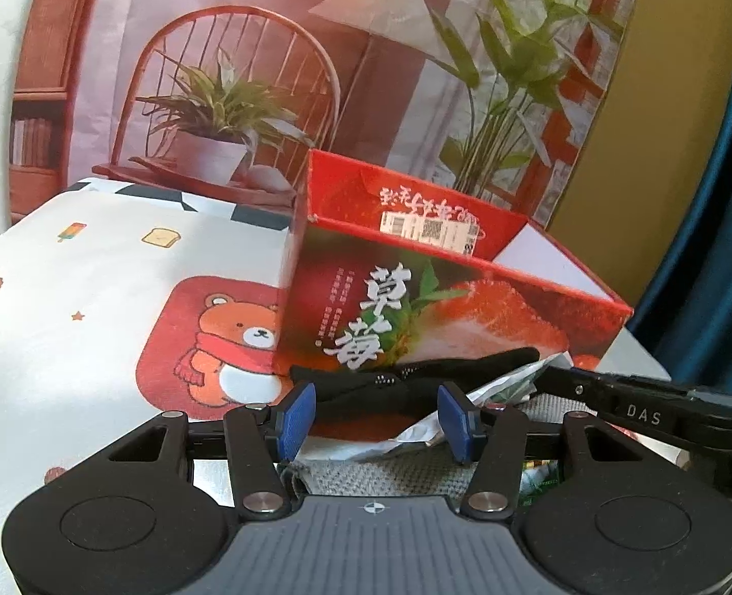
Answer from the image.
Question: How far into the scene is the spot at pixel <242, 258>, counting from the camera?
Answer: 40.2cm

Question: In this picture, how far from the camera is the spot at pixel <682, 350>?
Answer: 49.6cm

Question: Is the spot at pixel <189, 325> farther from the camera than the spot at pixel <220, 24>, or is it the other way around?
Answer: The spot at pixel <220, 24>

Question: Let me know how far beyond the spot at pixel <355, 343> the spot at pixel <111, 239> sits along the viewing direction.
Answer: 8.4cm

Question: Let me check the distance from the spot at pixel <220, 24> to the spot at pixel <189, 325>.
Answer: 53.1cm

